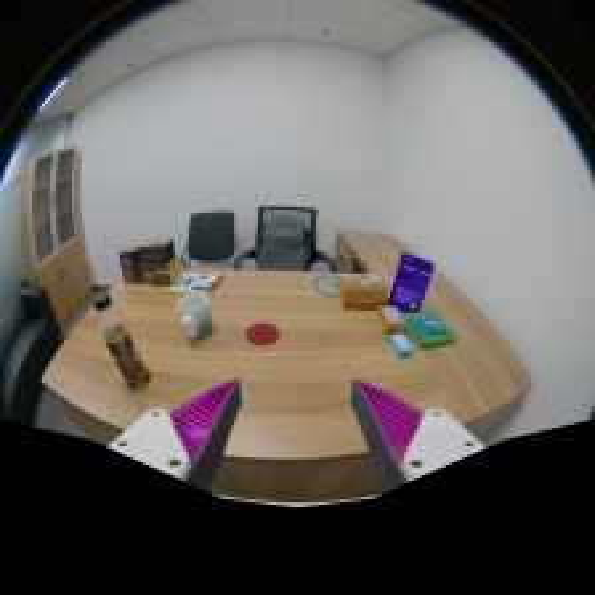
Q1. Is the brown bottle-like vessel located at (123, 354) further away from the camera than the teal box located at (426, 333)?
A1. No.

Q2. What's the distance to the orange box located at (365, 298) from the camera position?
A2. 735 mm.

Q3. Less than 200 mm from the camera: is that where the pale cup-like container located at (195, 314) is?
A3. No.

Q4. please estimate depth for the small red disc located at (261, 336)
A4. 609 mm.

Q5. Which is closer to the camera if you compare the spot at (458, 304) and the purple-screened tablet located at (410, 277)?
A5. The purple-screened tablet located at (410, 277).

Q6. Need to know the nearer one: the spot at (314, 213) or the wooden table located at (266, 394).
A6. The wooden table located at (266, 394).

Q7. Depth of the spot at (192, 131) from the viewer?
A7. 1397 mm.

